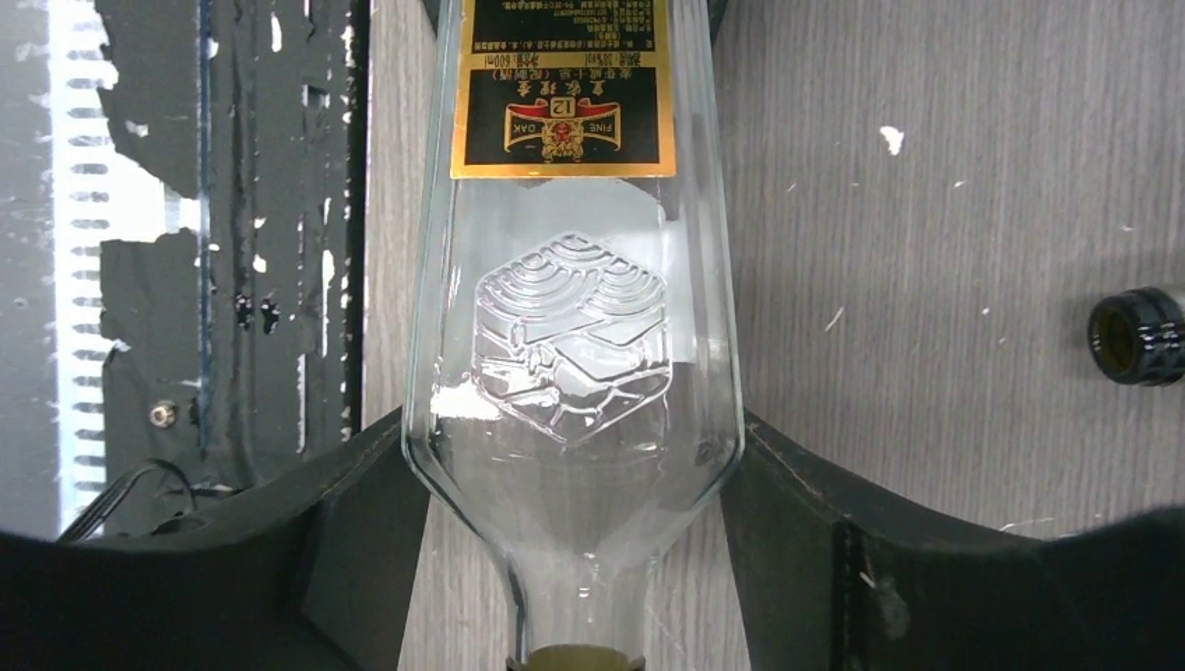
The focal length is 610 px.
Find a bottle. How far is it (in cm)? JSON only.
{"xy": [573, 436], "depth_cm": 11.1}
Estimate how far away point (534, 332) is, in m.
0.11
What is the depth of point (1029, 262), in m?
0.20
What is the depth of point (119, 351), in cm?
24.3
